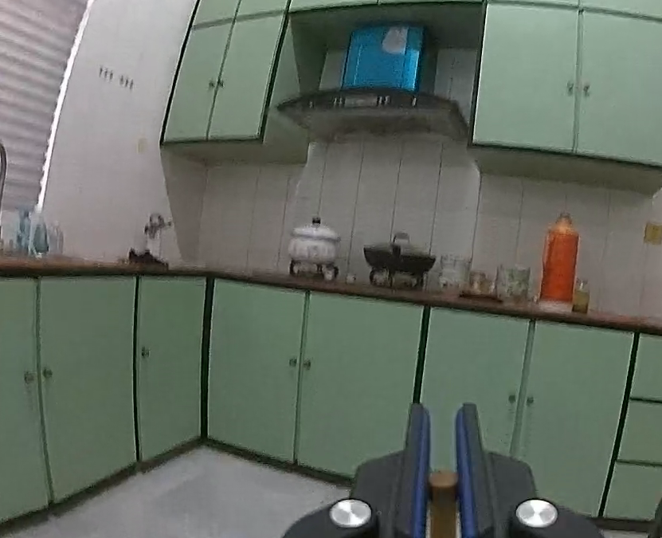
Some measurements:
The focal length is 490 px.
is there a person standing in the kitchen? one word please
no
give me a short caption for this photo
kitchen with pale green cabinets
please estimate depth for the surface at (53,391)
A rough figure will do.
1.3 m
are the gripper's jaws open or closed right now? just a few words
slightly open
